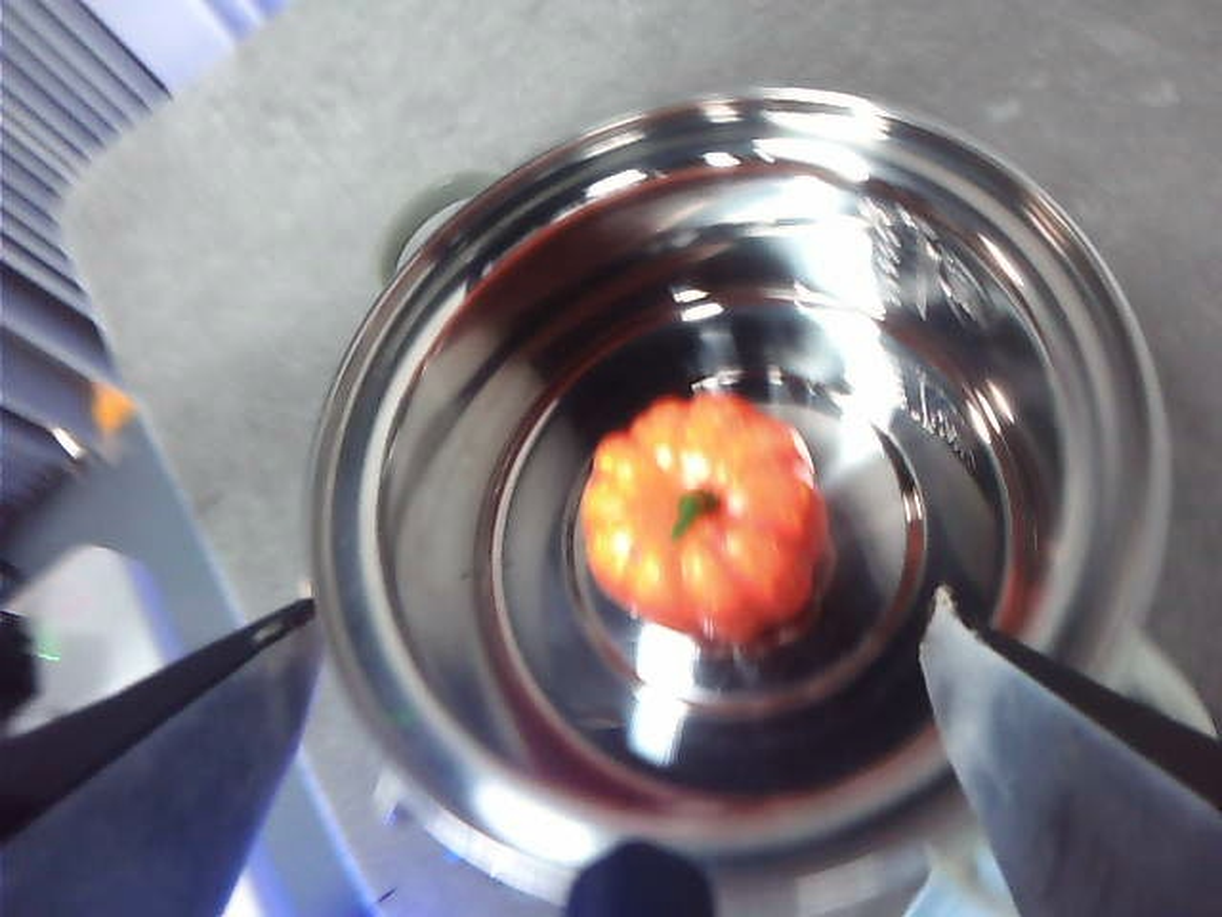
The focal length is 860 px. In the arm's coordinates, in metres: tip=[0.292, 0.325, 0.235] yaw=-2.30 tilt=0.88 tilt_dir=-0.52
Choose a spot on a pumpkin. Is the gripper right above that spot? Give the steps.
Pumpkin: pixel (701, 512)
Going straight down, the gripper lands at: (761, 792)
Gap right in the image ≈ -0.003 m
Gap up in the image ≈ 0.067 m
Image right, in the arm's axes = (cos(yaw), sin(yaw)) = (cos(-2.30), sin(-2.30)) = (-0.666, -0.746)
Image up, in the arm's axes = (-sin(yaw), cos(yaw)) = (0.746, -0.666)
Move = gap right * image right + gap up * image up = -0.003 * (-0.666, -0.746) + 0.067 * (0.746, -0.666) = (0.052, -0.042) m
Goal = tip + move = (0.292, 0.325) + (0.052, -0.042) = (0.344, 0.283) m
Length of the move = sqrt(0.052^2 + (-0.042)^2) = 0.067 m
Lined up (within 0.02 m)? 0.067 >= 0.02, so no
